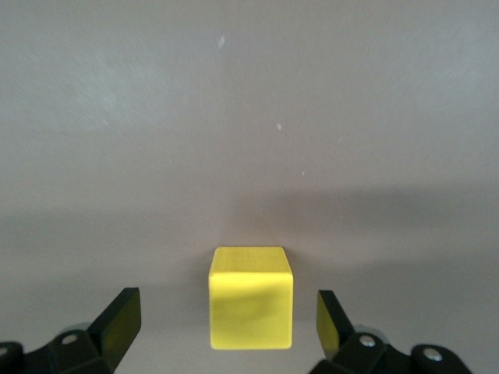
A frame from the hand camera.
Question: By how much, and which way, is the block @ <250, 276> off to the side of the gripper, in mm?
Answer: 10 millimeters right, more or less.

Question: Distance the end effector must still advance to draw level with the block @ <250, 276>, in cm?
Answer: 1.6 centimeters from the fingertips.

